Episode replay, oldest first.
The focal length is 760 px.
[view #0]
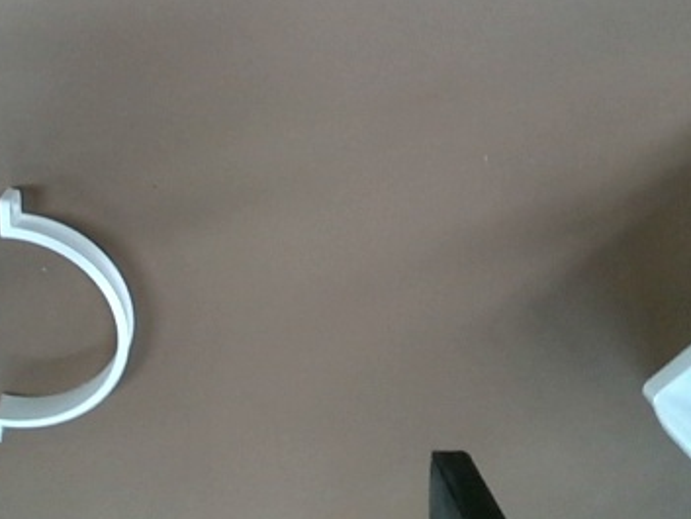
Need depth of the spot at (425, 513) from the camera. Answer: 63.3 centimeters
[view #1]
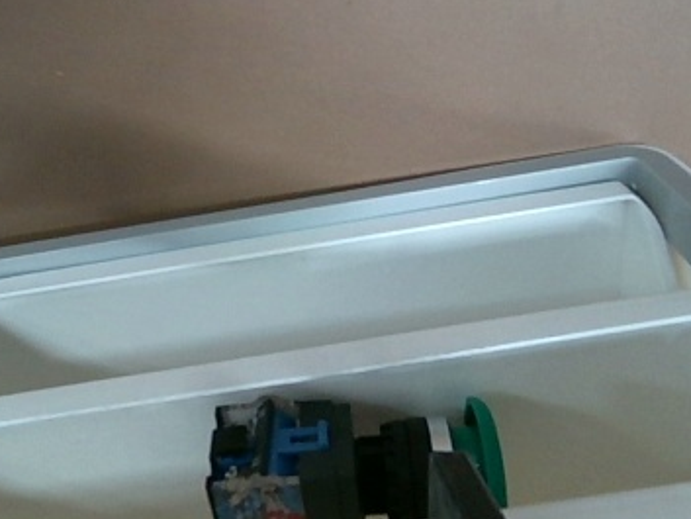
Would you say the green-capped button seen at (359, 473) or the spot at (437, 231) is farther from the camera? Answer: The spot at (437, 231)
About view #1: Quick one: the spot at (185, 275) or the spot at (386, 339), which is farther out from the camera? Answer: The spot at (185, 275)
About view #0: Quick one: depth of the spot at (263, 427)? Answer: 57.9 centimeters
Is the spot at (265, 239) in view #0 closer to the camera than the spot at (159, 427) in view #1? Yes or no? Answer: No
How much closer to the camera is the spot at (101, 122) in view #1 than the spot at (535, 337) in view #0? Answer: 30.9 centimeters
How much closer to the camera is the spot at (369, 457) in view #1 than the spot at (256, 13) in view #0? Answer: 23.6 centimeters
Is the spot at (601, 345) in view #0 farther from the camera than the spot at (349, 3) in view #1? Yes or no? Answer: Yes
